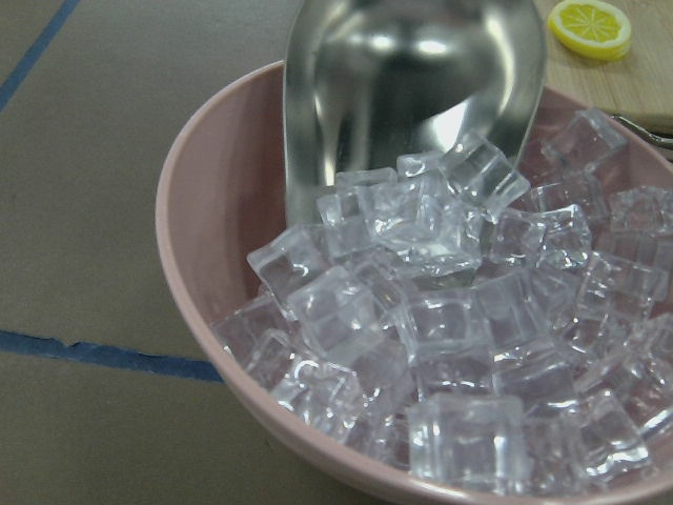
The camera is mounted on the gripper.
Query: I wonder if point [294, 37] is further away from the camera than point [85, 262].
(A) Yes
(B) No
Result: (B) No
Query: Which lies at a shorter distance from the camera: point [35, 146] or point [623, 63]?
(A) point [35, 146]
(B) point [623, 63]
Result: (A) point [35, 146]
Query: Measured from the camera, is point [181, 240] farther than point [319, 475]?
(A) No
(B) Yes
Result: (A) No
